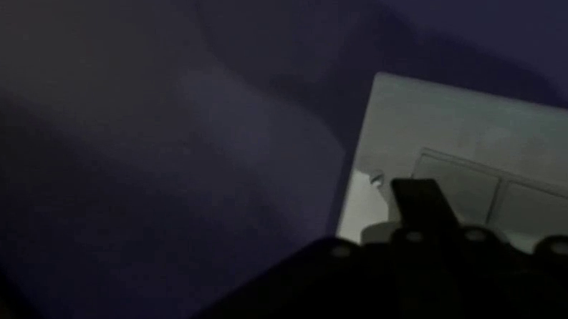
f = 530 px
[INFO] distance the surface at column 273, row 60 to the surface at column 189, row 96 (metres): 0.064
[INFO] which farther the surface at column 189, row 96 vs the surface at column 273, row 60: surface at column 189, row 96
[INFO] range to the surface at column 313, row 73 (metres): 0.218
